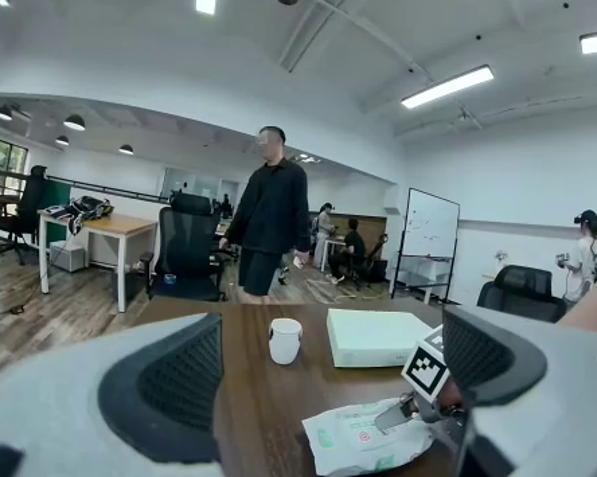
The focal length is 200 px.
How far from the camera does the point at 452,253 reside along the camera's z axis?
2679 millimetres

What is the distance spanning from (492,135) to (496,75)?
104.8 cm

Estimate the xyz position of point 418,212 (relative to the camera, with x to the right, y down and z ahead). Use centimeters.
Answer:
(159.7, -32.1, 238.4)

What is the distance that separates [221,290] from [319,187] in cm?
426.8

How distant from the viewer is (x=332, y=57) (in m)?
2.239

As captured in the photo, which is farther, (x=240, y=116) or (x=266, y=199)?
(x=240, y=116)

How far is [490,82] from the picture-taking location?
144.3 centimetres

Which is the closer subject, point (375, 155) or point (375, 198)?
point (375, 155)

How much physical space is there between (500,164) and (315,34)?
3260 mm

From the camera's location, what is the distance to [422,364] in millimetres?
226

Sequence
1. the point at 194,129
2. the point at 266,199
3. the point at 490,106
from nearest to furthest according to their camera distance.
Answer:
the point at 266,199 < the point at 490,106 < the point at 194,129

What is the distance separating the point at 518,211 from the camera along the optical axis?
1793 mm

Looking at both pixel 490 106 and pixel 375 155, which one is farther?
pixel 375 155

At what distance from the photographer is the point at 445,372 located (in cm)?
19.1

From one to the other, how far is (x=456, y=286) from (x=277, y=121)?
3.915 meters

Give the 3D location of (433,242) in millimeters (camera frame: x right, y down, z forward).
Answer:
(1924, 95, 2517)

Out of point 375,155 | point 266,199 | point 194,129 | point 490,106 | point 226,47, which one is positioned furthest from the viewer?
point 194,129

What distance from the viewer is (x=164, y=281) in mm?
1488

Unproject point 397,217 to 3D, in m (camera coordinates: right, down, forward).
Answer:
(2.015, -0.420, 3.805)

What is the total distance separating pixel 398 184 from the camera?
3709mm

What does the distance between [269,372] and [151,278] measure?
149.8 cm

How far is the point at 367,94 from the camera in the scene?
114.55 inches

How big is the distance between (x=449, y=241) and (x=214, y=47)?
472.7 cm
